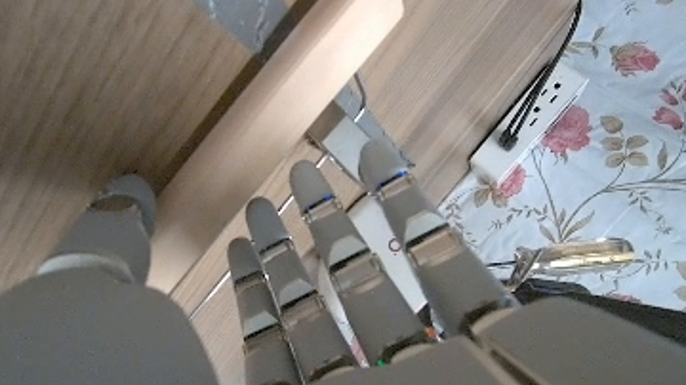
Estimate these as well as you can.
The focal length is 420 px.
The strip at x=284, y=90 is how far from the camera?
6.0 in
In this picture, how far from the camera is the spot at pixel x=683, y=237?
22.0 in
Along the viewing direction, how far away is the spot at pixel x=646, y=239?
22.5 in
Tell me how far into the scene the spot at pixel x=149, y=109 sits, measured from the camera.
5.1 in
